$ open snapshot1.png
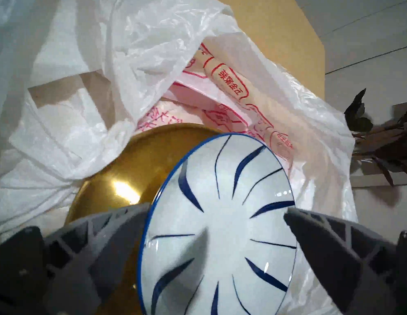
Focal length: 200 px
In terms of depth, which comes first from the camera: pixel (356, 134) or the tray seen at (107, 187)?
The tray seen at (107, 187).
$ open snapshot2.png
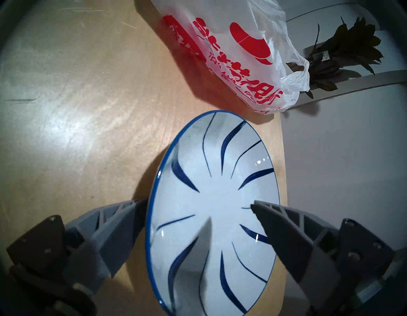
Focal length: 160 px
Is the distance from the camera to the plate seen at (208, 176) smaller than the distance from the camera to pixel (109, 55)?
Nope.
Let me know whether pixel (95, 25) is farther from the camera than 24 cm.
Nope.
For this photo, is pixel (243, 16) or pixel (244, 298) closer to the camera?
Pixel (243, 16).
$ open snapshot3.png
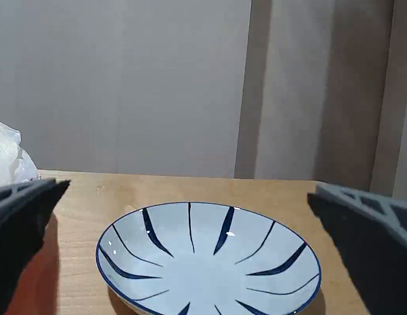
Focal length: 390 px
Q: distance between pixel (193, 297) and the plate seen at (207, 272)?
4.4 cm.
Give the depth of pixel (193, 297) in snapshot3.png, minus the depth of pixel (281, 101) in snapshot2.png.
10.9 cm.
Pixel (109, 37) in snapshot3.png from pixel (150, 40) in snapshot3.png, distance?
21.7 cm.
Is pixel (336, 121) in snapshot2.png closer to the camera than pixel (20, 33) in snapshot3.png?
Yep.
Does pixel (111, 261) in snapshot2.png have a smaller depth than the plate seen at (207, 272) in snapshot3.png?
Yep.
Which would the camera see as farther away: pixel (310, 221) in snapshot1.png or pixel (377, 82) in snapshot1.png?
Pixel (377, 82) in snapshot1.png.
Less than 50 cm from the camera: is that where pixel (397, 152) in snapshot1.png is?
Nope.
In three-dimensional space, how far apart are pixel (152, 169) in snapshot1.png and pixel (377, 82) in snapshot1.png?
198.7 cm.
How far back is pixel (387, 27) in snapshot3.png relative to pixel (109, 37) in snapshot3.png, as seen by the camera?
27.6 cm.
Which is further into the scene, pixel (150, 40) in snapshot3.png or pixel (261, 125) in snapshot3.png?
Pixel (261, 125) in snapshot3.png.
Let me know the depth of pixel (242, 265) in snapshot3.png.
41.4 cm.
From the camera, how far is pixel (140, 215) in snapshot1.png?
9.7 cm.
